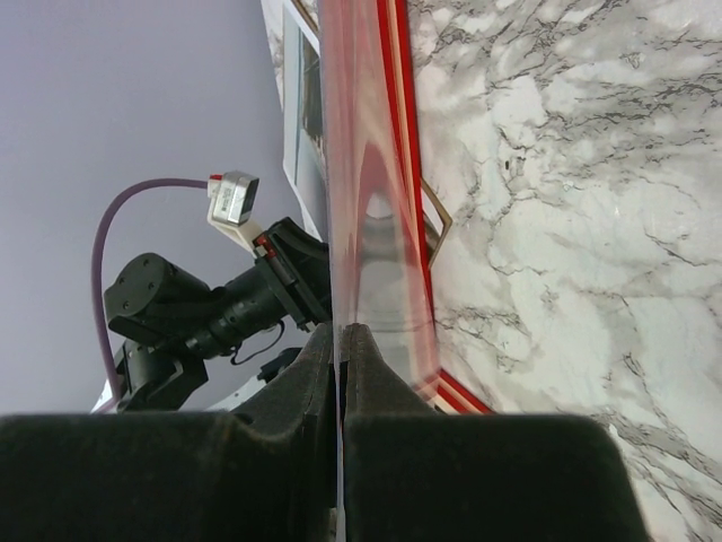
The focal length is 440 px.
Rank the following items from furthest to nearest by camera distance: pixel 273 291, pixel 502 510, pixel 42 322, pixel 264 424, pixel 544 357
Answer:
pixel 42 322 → pixel 273 291 → pixel 544 357 → pixel 264 424 → pixel 502 510

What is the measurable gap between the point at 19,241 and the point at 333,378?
2.541 ft

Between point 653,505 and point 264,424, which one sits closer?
point 264,424

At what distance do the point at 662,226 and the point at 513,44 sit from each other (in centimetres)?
13.0

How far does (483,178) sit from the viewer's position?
0.308 meters

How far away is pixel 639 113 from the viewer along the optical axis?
0.644 feet

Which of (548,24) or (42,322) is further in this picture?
(42,322)

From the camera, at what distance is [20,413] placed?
73.6 centimetres

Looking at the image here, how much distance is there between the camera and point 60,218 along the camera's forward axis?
0.679 meters

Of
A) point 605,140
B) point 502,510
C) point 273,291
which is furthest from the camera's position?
point 273,291

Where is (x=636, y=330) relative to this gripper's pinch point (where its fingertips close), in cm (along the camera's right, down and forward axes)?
(14.8, 1.0, 7.9)

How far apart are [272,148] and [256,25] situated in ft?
0.641

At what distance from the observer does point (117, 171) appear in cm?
69.4

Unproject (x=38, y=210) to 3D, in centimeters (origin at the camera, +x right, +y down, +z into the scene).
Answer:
(-49.4, -9.5, 66.5)

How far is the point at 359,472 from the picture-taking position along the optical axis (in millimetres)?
32

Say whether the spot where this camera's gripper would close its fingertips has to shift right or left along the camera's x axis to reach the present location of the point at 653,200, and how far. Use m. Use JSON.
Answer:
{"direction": "right", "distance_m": 0.139}

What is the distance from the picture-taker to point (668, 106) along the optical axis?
0.184 m

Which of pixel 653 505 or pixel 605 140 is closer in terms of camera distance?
pixel 605 140

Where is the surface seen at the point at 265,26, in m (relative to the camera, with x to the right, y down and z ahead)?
(-0.162, -0.405, 0.722)

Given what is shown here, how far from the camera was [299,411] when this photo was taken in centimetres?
7.5

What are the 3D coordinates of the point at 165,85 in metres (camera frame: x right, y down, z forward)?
(-0.312, -0.295, 0.690)

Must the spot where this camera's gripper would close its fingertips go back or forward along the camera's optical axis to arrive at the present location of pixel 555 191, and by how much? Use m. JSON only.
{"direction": "forward", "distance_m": 0.103}

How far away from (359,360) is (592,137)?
0.615 feet

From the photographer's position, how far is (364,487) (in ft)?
0.101

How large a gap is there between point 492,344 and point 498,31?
0.731 ft

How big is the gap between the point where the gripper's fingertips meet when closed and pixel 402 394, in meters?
0.067

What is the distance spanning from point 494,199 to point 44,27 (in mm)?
687
